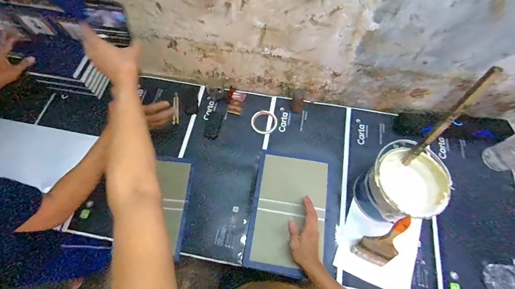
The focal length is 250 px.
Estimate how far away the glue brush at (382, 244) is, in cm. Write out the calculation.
Opposite edges: (350, 251), (411, 222)
True span across the line of sight ≈ 18.8 cm
Span in pixels = √((411 - 350)² + (251 - 222)²) = 68 px
Depth = focal length · true span / span in pixels = 250 · 18.8 / 68 = 69.1 cm
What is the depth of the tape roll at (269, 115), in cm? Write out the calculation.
Opposite edges: (250, 122), (277, 122)
True span across the line of sight ≈ 10.2 cm
Span in pixels = 277 - 250 = 27 px
Depth = focal length · true span / span in pixels = 250 · 10.2 / 27 = 94.4 cm
